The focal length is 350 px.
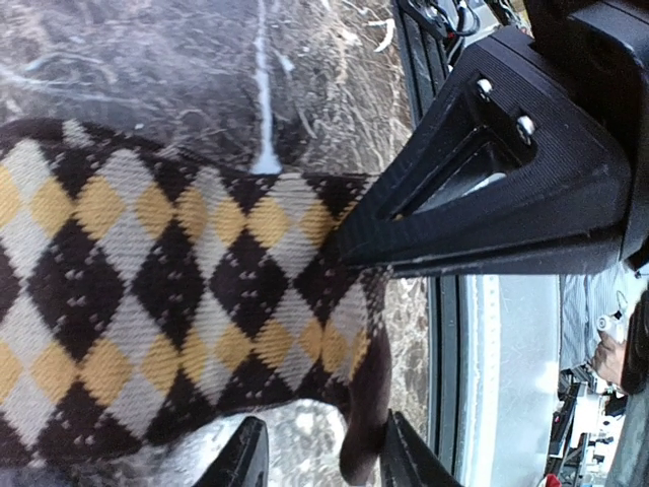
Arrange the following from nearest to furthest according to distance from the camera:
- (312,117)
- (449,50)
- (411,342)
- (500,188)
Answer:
(500,188)
(312,117)
(411,342)
(449,50)

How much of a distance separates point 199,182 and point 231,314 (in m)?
0.04

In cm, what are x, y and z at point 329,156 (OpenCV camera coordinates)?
(0.6, -4.0, 15.4)

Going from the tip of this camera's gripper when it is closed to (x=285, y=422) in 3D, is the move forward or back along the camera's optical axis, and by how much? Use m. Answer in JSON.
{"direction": "forward", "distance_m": 0.031}

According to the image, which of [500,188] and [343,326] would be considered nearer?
[500,188]

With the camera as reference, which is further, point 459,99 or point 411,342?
point 411,342

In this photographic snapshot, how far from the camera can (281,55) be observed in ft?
0.46

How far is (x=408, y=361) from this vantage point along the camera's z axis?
0.18 m

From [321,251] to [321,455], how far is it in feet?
0.30

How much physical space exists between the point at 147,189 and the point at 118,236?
0.050 ft

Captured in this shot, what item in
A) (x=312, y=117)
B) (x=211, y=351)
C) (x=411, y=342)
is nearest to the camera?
(x=211, y=351)

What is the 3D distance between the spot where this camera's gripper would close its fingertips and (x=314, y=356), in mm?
26

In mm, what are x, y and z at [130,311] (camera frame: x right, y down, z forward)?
(-48, 17, 80)

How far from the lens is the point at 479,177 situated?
4.11 inches

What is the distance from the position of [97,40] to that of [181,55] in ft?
0.10

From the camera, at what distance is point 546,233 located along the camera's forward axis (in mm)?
66

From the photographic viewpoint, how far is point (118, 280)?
78 millimetres

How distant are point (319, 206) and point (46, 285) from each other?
8.2cm

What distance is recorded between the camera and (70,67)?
0.08 metres

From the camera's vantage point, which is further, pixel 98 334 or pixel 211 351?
pixel 211 351

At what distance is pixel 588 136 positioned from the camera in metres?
0.05

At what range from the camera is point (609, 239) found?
62mm

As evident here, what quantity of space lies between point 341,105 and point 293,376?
5.01 inches

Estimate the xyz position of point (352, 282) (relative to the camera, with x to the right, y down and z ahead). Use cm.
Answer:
(1.1, 1.1, 10.4)

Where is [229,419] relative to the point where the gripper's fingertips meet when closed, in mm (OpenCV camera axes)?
(-32, 8, 16)

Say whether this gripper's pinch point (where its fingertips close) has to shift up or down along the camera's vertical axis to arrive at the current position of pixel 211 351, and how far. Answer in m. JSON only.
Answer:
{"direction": "up", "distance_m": 0.020}

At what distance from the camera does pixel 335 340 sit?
0.347 feet
